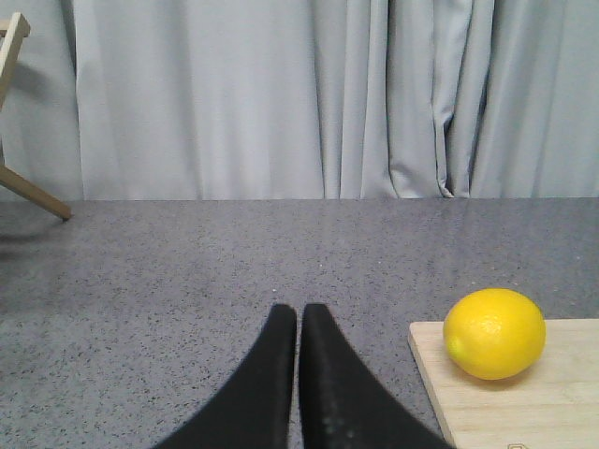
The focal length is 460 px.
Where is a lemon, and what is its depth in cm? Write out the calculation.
Location: (493, 327)
Opposite edges: (494, 288), (494, 379)
Apparent span = 379 - 288 = 91 px
Actual span ≈ 6.7 cm
Depth = focal length · actual span / apparent span = 460 · 6.7 / 91 = 33.9 cm
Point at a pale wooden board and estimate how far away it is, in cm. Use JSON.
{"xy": [546, 407], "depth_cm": 34.1}
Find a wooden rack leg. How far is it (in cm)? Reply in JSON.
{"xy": [13, 181], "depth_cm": 53.5}
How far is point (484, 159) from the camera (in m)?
0.706
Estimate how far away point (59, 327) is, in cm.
45.0
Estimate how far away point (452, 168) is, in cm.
71.3
